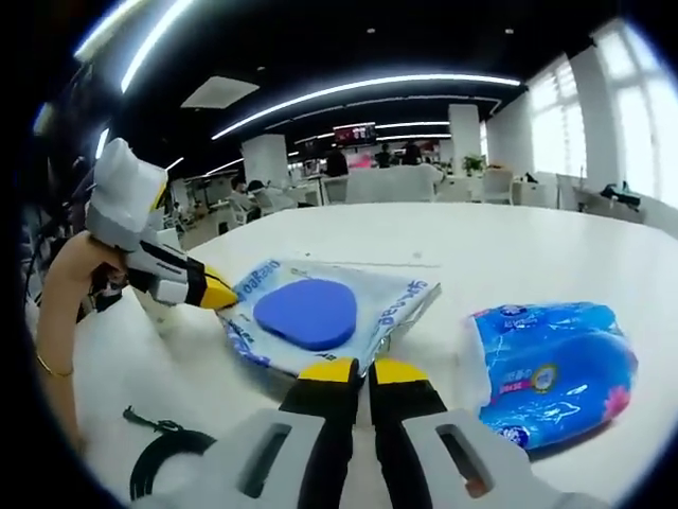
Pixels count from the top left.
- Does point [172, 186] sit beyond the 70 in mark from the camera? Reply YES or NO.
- YES
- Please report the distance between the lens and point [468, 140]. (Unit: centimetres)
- around 463.1 cm
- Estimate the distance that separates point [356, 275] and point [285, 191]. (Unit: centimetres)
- around 353.5 cm
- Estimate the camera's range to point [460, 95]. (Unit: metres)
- around 3.907 m
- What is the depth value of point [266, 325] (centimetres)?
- around 17.6 cm
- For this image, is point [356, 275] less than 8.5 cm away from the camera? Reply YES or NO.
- NO
